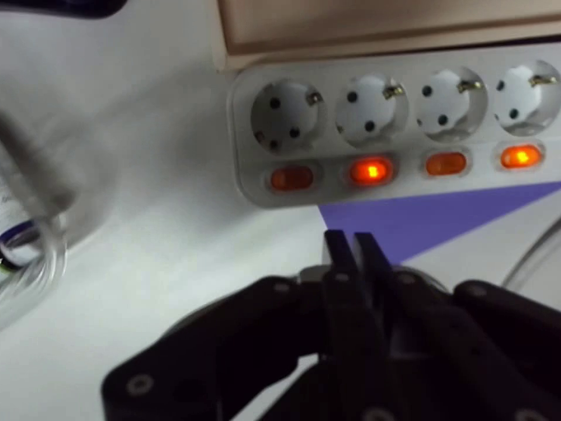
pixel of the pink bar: pink bar not visible
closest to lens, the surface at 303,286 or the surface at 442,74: surface at 303,286
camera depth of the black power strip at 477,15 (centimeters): not in frame
